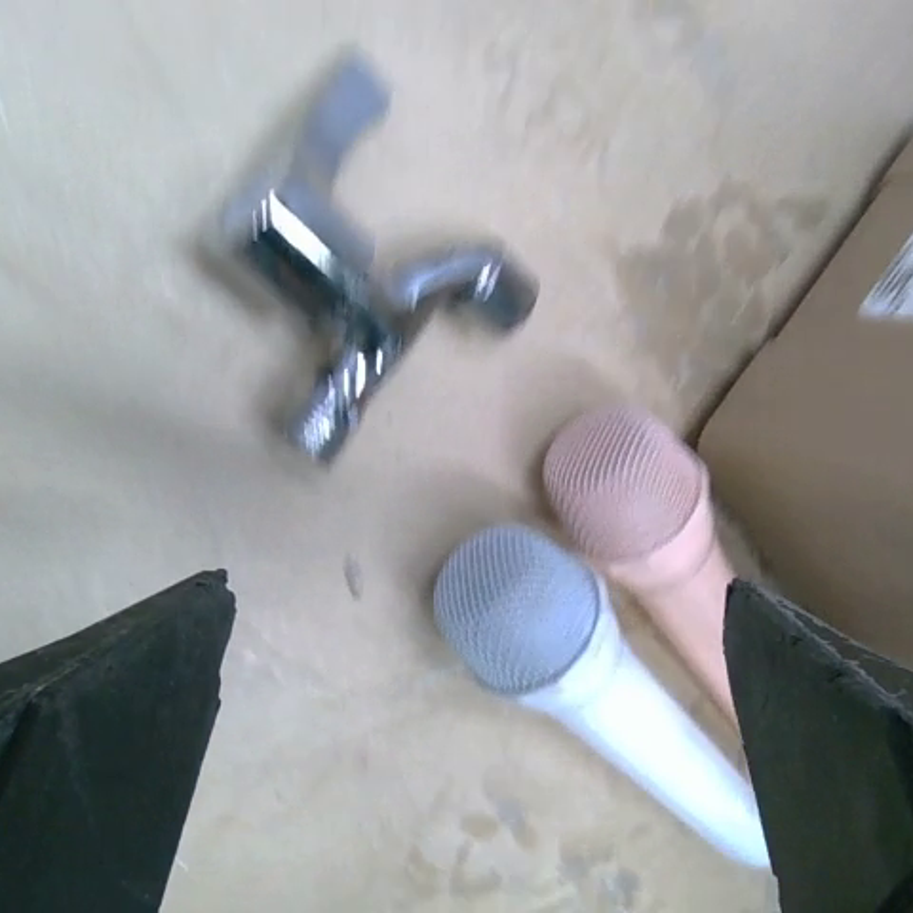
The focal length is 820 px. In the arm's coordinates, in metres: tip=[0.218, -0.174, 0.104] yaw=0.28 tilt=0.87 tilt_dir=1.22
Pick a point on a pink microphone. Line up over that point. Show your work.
Pink microphone: at (626, 485)
Where the gripper would land: (293, 502)
Gap right in the picture ≈ 0.086 m
Gap up in the picture ≈ 0.002 m
Picture right, in the arm's axes = (cos(yaw), sin(yaw)) = (cos(0.28), sin(0.28)) = (0.961, 0.276)
Picture up, in the arm's axes = (-sin(yaw), cos(yaw)) = (-0.276, 0.961)
Move = gap right · picture right + gap up · picture up = 0.086 · (0.961, 0.276) + 0.002 · (-0.276, 0.961) = (0.082, 0.026) m
Goal = tip + move = (0.218, -0.174) + (0.082, 0.026) = (0.300, -0.148) m
Distance to move = √(0.082² + 0.026²) = 0.086 m
Lined up before moving (within 0.02 m)? 0.086 ≥ 0.02, so no
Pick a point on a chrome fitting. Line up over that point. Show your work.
Chrome fitting: at (352, 314)
Where the gripper would land: (293, 502)
Gap right in the picture ≈ 0.007 m
Gap up in the picture ≈ 0.051 m
Picture right, in the arm's axes = (cos(yaw), sin(yaw)) = (cos(0.28), sin(0.28)) = (0.961, 0.276)
Picture up, in the arm's axes = (-sin(yaw), cos(yaw)) = (-0.276, 0.961)
Move = gap right · picture right + gap up · picture up = 0.007 · (0.961, 0.276) + 0.051 · (-0.276, 0.961) = (-0.007, 0.051) m
Goal = tip + move = (0.218, -0.174) + (-0.007, 0.051) = (0.211, -0.123) m
Distance to move = √((-0.007)² + 0.051²) = 0.051 m
Lined up before moving (within 0.02 m)? 0.051 ≥ 0.02, so no
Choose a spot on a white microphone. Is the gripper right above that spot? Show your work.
White microphone: at (522, 609)
Where the gripper would land: (293, 502)
Gap right in the picture ≈ 0.053 m
Gap up in the picture ≈ -0.031 m
Picture right, in the arm's axes = (cos(yaw), sin(yaw)) = (cos(0.28), sin(0.28)) = (0.961, 0.276)
Picture up, in the arm's axes = (-sin(yaw), cos(yaw)) = (-0.276, 0.961)
Move = gap right · picture right + gap up · picture up = 0.053 · (0.961, 0.276) + (-0.031) · (-0.276, 0.961) = (0.059, -0.015) m
Goal = tip + move = (0.218, -0.174) + (0.059, -0.015) = (0.277, -0.189) m
Distance to move = √(0.059² + (-0.015)²) = 0.061 m
Lined up (within 0.02 m)? 0.061 ≥ 0.02, so no
